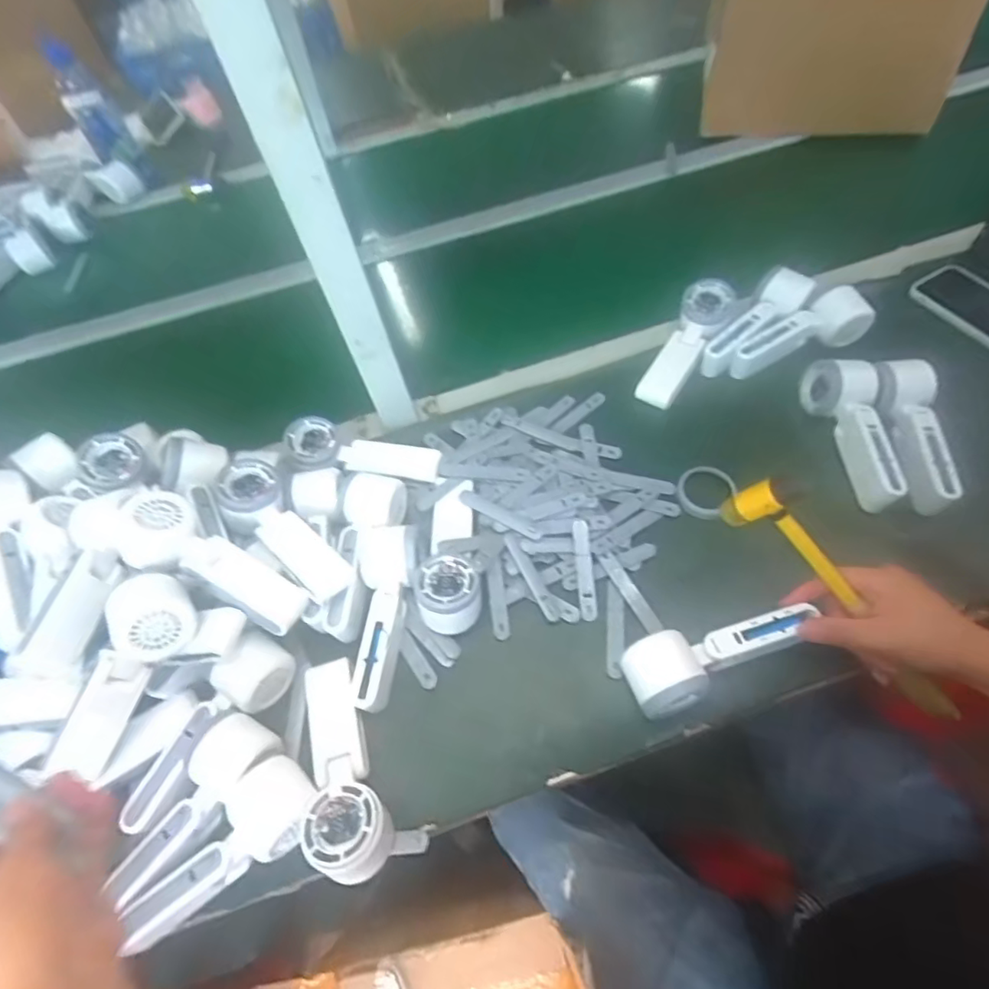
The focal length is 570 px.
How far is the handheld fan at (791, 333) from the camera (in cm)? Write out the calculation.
Edge pixels: (734, 378), (865, 299)
Physical size ~ 17.6 cm
Size in the image = sqrt((865 - 734)**2 + (378 - 299)**2) = 153 px
Depth = focal length * physical size / size in the image = 570 * 17.6 / 153 = 65.6 cm
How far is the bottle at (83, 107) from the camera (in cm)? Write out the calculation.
Edge pixels: (45, 36), (130, 161)
Physical size ~ 26.5 cm
Size in the image = sqrt((130 - 45)**2 + (161 - 36)**2) = 151 px
Depth = focal length * physical size / size in the image = 570 * 26.5 / 151 = 100.0 cm
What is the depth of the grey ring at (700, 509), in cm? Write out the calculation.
Edge pixels: (675, 492), (737, 492)
Physical size ~ 6.3 cm
Size in the image = 737 - 675 = 62 px
Depth = focal length * physical size / size in the image = 570 * 6.3 / 62 = 57.9 cm
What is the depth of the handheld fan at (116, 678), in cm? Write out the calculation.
Edge pixels: (168, 575), (87, 780)
Physical size ~ 18.1 cm
Size in the image = sqrt((168 - 87)**2 + (780 - 575)**2) = 220 px
Depth = focal length * physical size / size in the image = 570 * 18.1 / 220 = 46.9 cm
